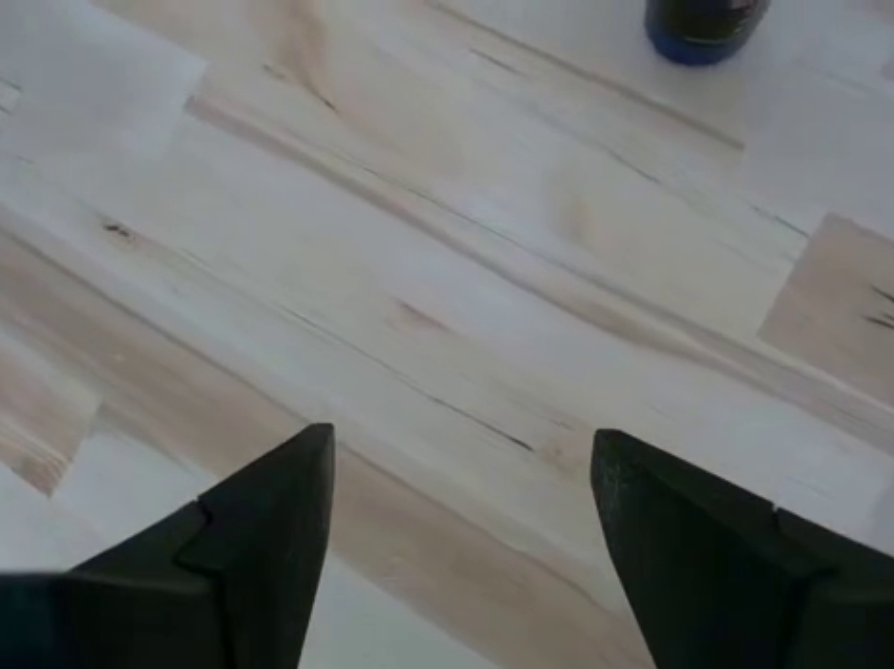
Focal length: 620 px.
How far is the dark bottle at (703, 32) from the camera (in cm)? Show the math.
True size ≈ 3.1 cm
Endpoints: (647, 32), (751, 32)
Size in the image = 751 − 647 = 104 px
Depth = focal length × true size / size in the image = 620 × 3.1 / 104 = 18.5 cm
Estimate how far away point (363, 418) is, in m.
0.213
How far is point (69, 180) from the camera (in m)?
0.242
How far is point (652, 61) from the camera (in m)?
0.201
